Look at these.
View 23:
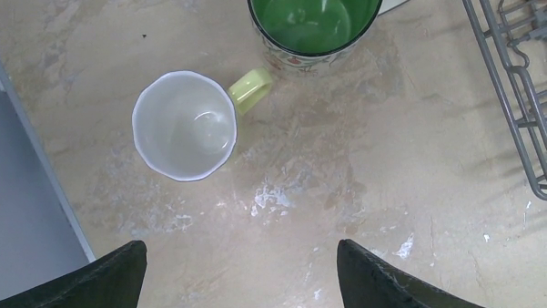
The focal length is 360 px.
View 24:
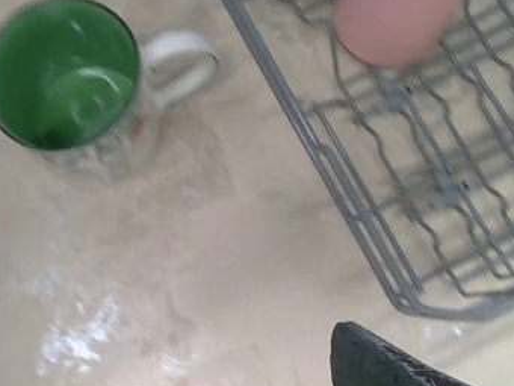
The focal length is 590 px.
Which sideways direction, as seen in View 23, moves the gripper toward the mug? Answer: Left
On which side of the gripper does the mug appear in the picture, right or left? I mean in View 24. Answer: Left
